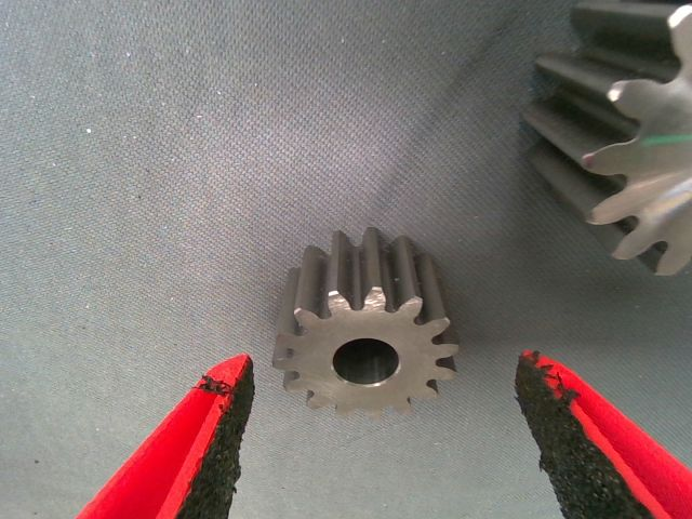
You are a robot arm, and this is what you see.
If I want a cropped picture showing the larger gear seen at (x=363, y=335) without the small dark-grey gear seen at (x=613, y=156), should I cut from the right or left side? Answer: right
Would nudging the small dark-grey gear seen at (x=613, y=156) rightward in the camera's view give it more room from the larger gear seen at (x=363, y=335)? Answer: yes
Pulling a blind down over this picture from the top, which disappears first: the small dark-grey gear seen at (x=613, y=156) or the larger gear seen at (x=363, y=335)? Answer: the small dark-grey gear
